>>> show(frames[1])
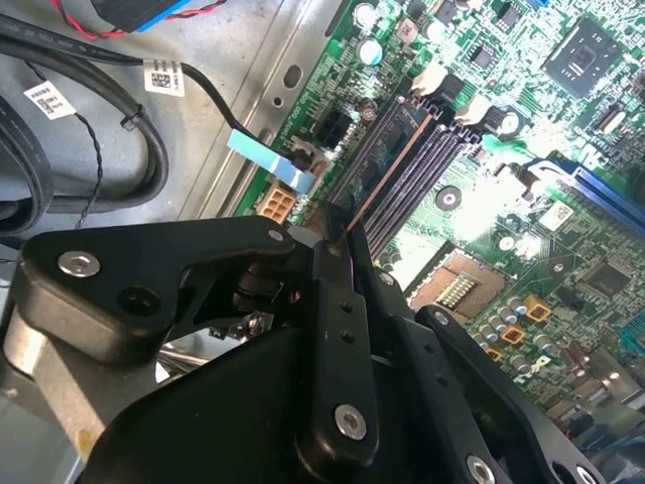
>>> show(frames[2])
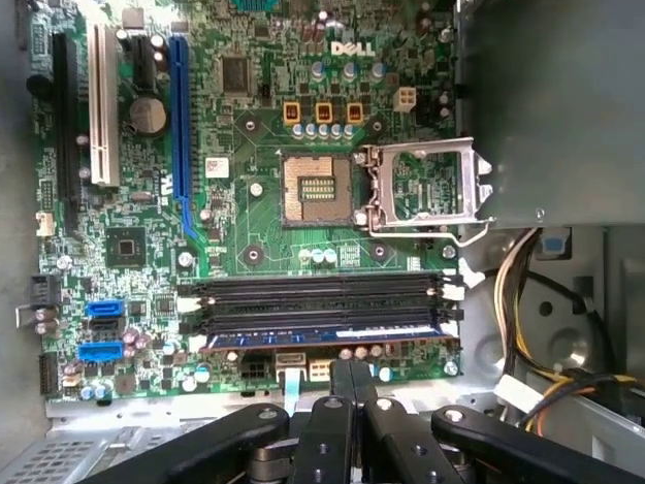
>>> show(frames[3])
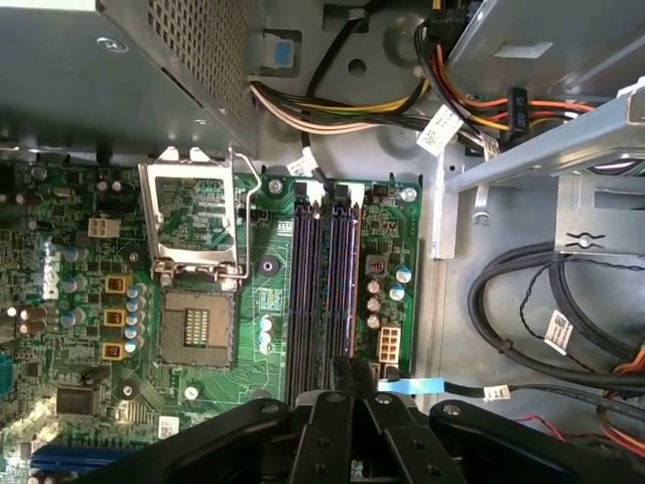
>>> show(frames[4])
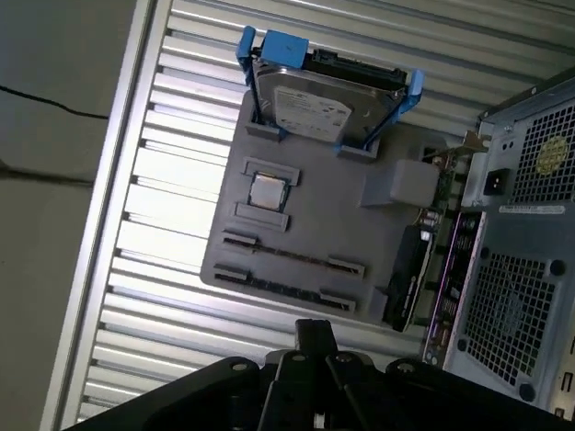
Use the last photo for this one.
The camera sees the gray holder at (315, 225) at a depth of 0.372m.
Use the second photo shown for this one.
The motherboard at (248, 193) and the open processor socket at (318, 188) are 0.040m apart.
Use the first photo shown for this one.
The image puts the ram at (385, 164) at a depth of 0.164m.
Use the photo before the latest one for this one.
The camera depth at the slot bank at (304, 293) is 0.212m.
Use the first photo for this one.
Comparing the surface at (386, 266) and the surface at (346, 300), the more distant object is the surface at (386, 266).
